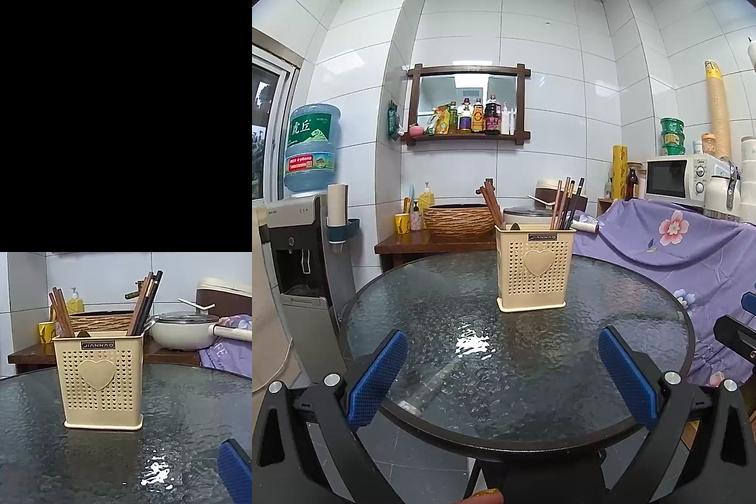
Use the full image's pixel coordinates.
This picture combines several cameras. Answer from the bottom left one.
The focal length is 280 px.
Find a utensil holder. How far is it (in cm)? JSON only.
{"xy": [103, 381], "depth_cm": 44.0}
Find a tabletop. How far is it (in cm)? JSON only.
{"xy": [218, 431], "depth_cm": 42.4}
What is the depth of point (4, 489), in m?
0.305
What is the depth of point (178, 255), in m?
1.350
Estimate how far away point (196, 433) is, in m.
0.424
